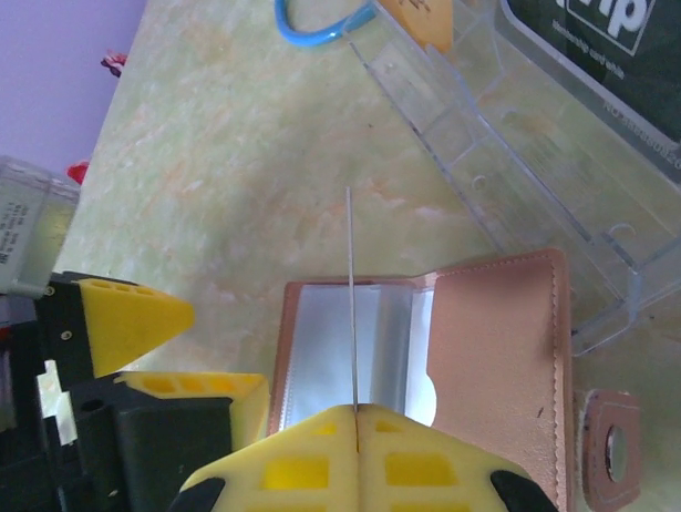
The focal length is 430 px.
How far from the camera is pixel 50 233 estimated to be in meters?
0.143

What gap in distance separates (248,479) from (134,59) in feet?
2.098

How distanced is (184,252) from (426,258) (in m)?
0.220

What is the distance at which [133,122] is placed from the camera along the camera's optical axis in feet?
1.662

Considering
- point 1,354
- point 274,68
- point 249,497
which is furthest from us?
point 274,68

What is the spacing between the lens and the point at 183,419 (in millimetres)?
139

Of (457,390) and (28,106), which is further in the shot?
(28,106)

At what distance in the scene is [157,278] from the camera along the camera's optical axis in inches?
14.26

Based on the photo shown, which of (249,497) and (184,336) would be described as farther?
(184,336)

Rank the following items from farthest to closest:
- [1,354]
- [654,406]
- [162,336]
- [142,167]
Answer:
[142,167] → [162,336] → [1,354] → [654,406]

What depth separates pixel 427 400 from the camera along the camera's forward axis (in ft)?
0.557

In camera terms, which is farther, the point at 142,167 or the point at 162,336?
the point at 142,167

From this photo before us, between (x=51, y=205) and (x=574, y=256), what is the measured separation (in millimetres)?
182

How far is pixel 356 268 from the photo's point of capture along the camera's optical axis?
0.736 feet

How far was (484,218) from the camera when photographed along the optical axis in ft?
0.606

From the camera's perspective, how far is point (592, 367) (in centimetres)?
14.3

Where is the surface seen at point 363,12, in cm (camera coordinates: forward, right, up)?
(27.0, 1.5, 15.3)

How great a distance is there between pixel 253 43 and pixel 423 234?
261mm

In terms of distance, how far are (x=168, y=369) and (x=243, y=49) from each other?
10.73 inches

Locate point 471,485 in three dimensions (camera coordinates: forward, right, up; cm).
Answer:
(6.0, 1.8, -3.2)

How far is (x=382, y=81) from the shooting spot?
9.83 inches

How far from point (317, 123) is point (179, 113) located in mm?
212

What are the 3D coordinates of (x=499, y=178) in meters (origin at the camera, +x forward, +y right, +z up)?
(0.185, 0.069, 0.033)
